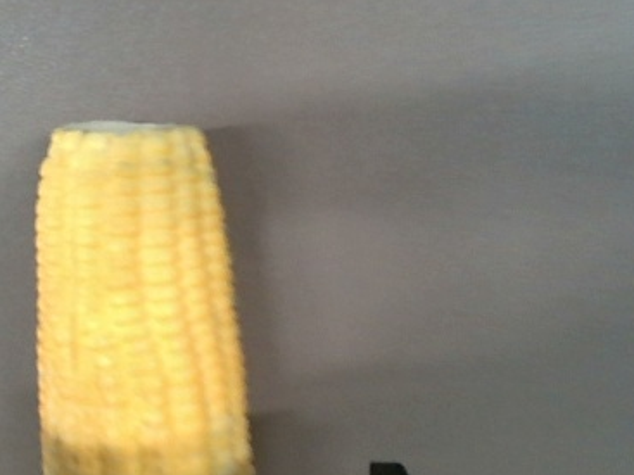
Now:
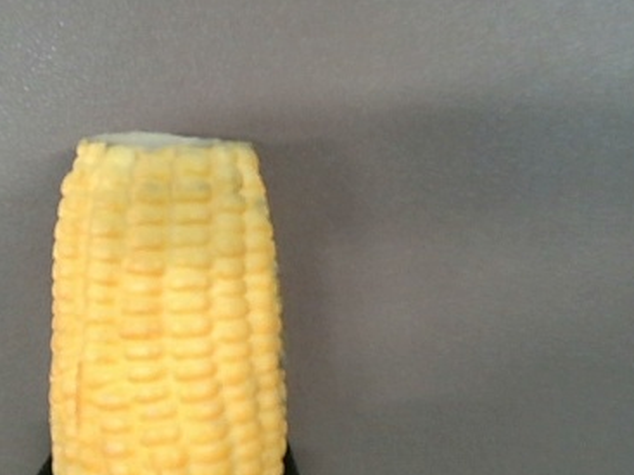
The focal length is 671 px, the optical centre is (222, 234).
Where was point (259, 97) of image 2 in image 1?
[207, 83]
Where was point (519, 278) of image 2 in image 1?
[435, 245]
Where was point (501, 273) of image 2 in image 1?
[420, 240]
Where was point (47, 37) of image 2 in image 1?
[19, 27]
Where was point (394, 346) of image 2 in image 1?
[326, 303]
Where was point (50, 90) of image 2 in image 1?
[23, 75]
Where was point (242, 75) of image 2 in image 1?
[191, 63]
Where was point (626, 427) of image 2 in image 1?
[530, 377]
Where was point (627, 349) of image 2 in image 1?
[531, 309]
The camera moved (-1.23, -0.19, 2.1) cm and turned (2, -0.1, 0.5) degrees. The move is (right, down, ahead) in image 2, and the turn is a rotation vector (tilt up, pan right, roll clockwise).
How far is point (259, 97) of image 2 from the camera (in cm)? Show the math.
In image 1: (207, 83)
Lens distortion: small
Corrected for the turn = (207, 83) rotated by (-2, 0.1, -0.5) degrees = (207, 108)
Parallax in x = 207 - 259 = -52 px
Pixels from centre = 207 - 222 = -15 px
Depth = (focal length * move right - pixels from centre * move ahead) / parallax = (671 * (-1.23) - (-15) * 2.1) / (-52) = (-825.33 - (-31.5)) / (-52) = -793.83 / (-52) = 15.3 cm
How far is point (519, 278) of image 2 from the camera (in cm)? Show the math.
In image 1: (435, 245)
Lens distortion: small
Corrected for the turn = (435, 245) rotated by (-2, 0.1, -0.5) degrees = (437, 267)
Parallax in x = 437 - 519 = -82 px
Pixels from centre = 437 - 222 = 215 px
Depth = (focal length * move right - pixels from centre * move ahead) / parallax = (671 * (-1.23) - 215 * 2.1) / (-82) = (-825.33 - 451.5) / (-82) = -1276.83 / (-82) = 15.6 cm
